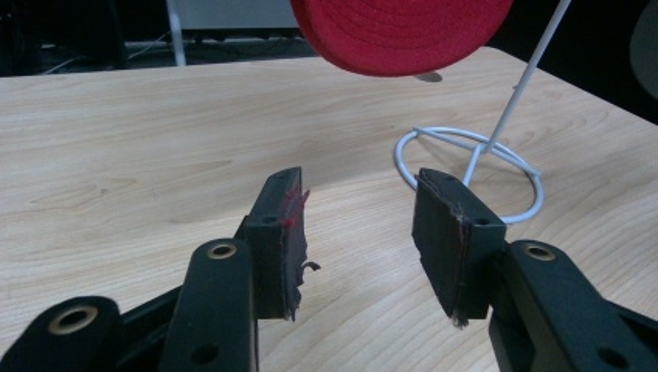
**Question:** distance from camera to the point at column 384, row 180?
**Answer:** 29.1 centimeters.

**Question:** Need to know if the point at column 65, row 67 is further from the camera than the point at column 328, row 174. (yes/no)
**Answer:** Yes.

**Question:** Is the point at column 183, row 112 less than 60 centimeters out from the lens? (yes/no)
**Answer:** Yes.

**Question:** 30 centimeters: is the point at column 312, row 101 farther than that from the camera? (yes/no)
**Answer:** Yes.

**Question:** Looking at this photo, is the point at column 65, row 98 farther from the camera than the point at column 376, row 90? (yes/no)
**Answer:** No.

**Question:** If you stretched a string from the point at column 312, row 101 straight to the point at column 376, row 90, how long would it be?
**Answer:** 9.3 centimeters.

